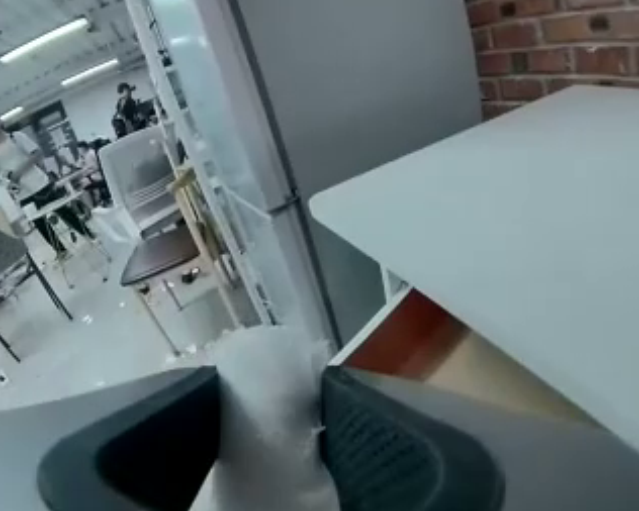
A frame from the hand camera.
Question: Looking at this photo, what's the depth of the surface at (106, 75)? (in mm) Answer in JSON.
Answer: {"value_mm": 2942}

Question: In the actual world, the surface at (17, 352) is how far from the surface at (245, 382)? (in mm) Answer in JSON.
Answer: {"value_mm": 2522}

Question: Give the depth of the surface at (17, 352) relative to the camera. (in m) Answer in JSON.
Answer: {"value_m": 1.474}

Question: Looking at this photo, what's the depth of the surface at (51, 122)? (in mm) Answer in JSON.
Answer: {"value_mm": 2862}

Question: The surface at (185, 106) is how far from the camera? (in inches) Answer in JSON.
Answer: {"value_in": 30.4}

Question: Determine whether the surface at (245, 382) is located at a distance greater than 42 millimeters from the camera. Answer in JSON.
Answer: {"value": true}

